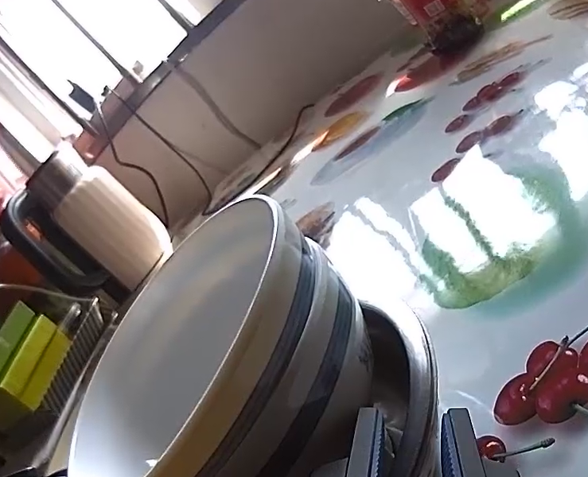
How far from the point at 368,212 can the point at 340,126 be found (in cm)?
23.9

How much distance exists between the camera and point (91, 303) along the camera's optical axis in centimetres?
82.5

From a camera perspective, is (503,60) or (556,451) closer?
(556,451)

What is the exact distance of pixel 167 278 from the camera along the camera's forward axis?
19.0 centimetres

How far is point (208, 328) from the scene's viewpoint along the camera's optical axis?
0.180 metres

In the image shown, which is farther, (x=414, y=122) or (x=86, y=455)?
(x=414, y=122)

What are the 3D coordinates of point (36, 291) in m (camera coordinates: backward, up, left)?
(-0.787, -0.078, 0.468)

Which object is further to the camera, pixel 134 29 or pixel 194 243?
pixel 134 29

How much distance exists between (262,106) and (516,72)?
1.719 feet

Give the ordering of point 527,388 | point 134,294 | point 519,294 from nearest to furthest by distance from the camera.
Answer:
point 527,388
point 519,294
point 134,294

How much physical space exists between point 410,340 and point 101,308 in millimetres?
751

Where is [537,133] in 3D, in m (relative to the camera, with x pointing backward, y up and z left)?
(-0.235, 0.060, -0.127)

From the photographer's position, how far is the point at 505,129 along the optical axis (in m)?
0.263

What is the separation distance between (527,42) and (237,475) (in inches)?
14.71

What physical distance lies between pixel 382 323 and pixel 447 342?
44 millimetres

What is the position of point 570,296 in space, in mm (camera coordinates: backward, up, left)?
(-148, -19, -94)

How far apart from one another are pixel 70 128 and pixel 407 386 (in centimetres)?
92.4

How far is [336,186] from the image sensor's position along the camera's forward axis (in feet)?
1.294

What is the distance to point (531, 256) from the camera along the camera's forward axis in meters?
0.177

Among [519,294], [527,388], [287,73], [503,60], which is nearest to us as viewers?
[527,388]

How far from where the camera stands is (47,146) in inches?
37.66

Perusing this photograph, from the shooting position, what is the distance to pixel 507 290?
174mm

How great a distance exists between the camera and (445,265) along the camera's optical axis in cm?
21.5
